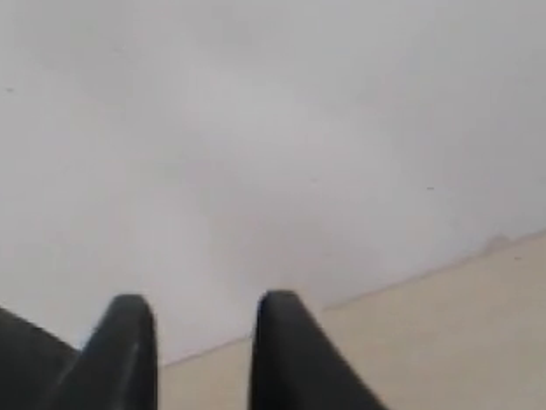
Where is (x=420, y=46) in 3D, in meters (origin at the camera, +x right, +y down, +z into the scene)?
(0.088, -0.095, 0.518)

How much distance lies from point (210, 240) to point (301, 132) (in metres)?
0.13

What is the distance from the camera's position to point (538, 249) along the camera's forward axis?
24.01 inches

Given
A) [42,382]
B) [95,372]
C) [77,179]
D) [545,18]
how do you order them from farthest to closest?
[77,179]
[545,18]
[42,382]
[95,372]

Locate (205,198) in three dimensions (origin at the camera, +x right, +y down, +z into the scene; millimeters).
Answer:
(-49, -4, 629)

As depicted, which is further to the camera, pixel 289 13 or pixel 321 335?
pixel 289 13

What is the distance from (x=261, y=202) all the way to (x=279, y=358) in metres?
0.53

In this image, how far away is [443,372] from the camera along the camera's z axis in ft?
1.93

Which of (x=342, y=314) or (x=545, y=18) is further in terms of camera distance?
(x=342, y=314)

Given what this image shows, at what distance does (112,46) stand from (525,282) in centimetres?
31.4

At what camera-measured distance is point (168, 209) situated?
64.1cm

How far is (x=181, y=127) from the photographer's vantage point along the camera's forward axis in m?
0.58

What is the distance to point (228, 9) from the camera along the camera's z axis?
1.677 feet

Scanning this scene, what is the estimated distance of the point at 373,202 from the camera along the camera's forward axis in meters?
0.61

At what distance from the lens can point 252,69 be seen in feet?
1.78

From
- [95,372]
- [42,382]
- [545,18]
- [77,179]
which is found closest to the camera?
[95,372]

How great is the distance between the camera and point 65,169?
624 millimetres

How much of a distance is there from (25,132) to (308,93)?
0.21 m

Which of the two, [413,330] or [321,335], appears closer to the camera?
[321,335]

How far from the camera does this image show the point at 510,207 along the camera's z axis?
23.75 inches

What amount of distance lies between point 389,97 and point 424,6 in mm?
70

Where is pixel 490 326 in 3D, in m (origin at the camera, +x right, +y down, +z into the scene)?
(0.141, 0.078, 0.589)

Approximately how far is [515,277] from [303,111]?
18.4 cm
